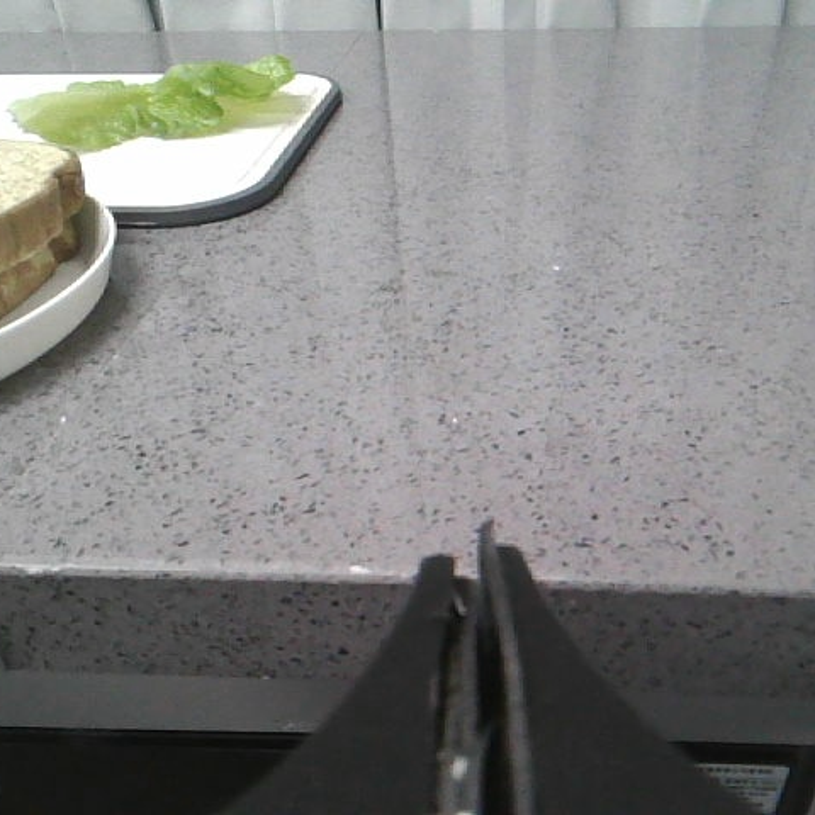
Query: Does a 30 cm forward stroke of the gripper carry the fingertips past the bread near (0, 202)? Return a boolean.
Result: True
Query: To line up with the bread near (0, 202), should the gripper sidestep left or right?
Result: Left
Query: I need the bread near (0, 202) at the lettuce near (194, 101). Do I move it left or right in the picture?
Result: Right
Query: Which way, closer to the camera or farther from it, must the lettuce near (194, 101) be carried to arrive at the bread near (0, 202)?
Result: Closer
